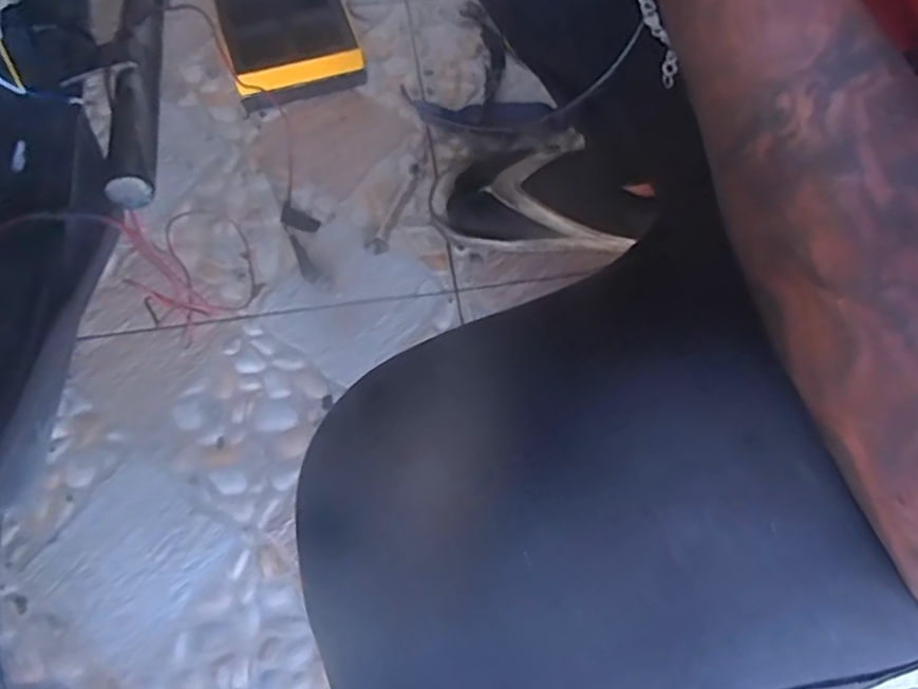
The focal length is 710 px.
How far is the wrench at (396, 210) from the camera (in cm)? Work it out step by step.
Edge pixels: (424, 164), (372, 253)
Physical size across the line of sight ≈ 10.8 cm
Size in the image = √((424 − 372)² + (253 − 164)²) = 103 px
Distance from the camera = focal length × physical size ÷ size in the image = 710 × 10.8 ÷ 103 = 74.4 cm
